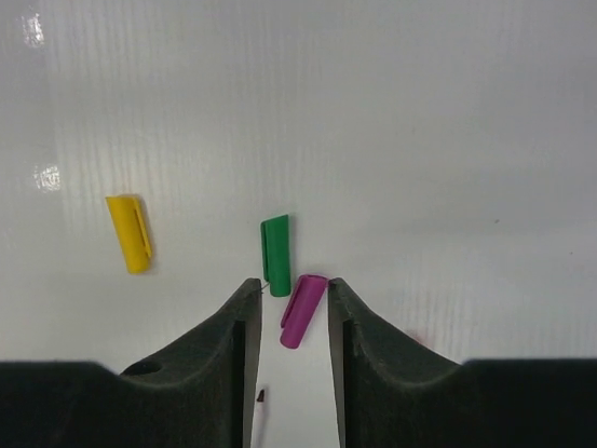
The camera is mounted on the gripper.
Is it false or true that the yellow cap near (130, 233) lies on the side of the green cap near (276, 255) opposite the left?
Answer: false
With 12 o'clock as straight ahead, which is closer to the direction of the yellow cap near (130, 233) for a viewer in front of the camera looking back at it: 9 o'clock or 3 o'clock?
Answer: 3 o'clock
